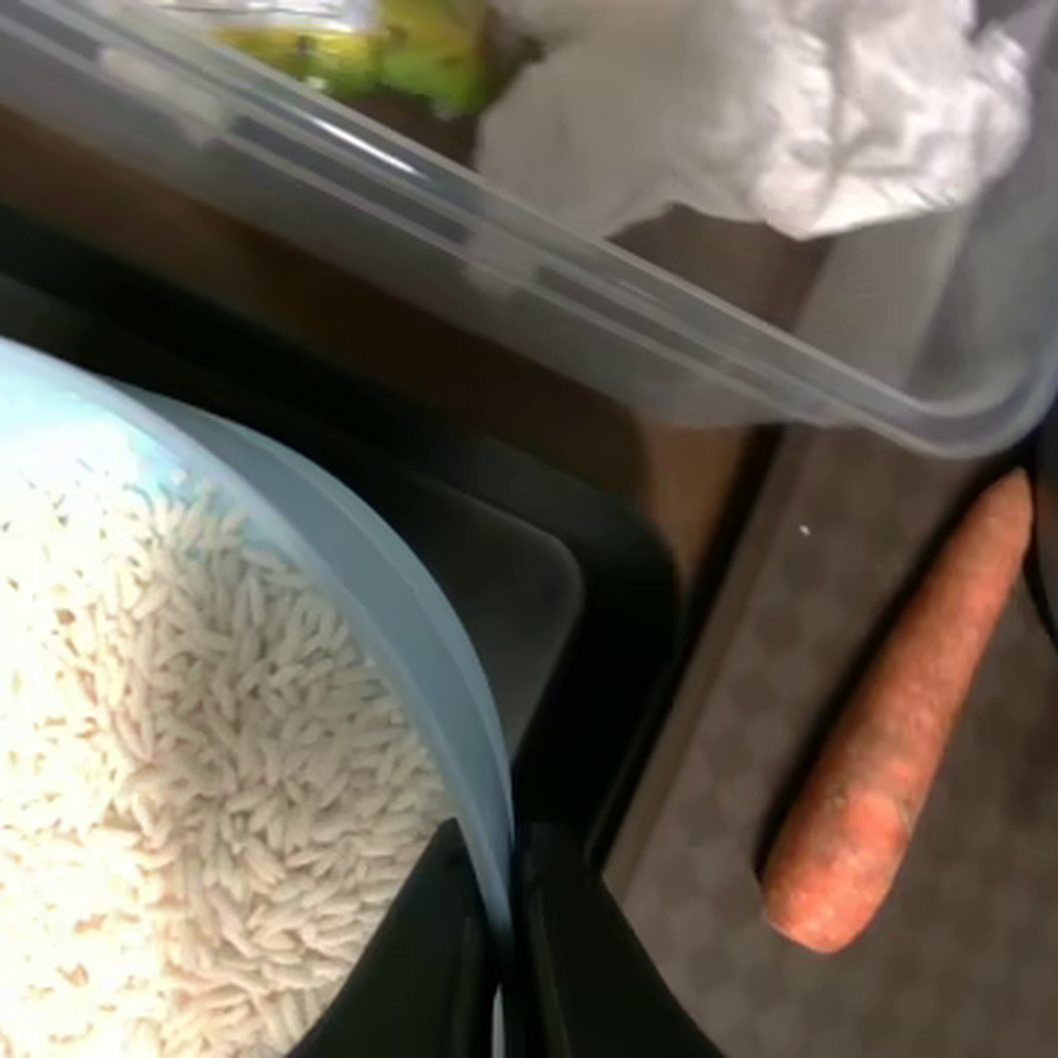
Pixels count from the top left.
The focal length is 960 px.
Q: Which direction, right or left, gets the rice over to the orange carrot?
A: right
Q: Relative to where the orange carrot is, is the rice farther from the lens or closer to it?
A: closer
